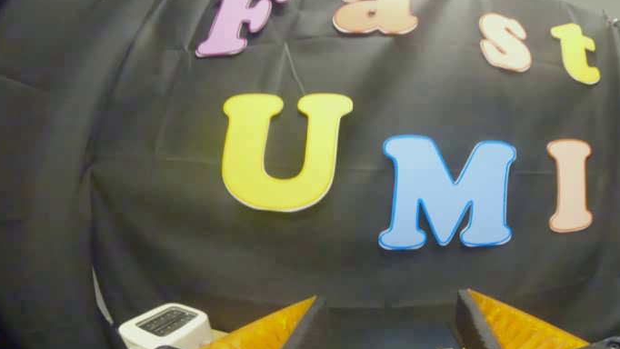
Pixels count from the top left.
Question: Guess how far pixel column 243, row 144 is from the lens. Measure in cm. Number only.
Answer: 75.1

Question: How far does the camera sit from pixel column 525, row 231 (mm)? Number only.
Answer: 612

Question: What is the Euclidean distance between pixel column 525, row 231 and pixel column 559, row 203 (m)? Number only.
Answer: 0.152

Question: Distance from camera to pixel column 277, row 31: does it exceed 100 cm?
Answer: no

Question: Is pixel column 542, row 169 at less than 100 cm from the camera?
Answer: yes

